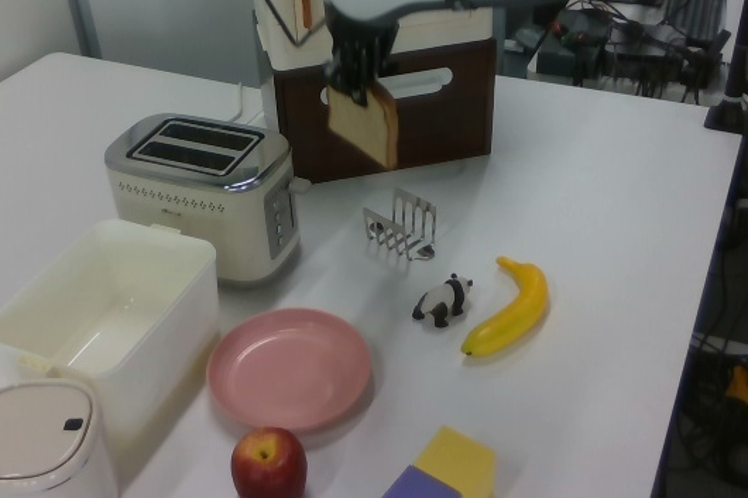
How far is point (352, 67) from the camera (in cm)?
105.5
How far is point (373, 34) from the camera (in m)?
0.993
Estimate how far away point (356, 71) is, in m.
1.052
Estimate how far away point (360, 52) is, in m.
1.025
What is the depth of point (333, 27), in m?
1.000
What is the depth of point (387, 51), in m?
1.079
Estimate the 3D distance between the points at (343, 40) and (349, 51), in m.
0.018
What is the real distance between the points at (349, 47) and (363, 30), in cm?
3.3
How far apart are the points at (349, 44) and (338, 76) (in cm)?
4.0
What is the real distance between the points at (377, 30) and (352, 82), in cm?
8.2
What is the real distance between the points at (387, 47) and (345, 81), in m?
0.084
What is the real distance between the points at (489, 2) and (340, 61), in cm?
30.1
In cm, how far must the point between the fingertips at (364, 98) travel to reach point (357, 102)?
2.6
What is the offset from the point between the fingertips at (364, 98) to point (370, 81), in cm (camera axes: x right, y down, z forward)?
0.6, -2.0, -1.8
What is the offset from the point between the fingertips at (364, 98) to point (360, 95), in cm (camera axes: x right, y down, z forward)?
-0.7, -0.2, -2.7
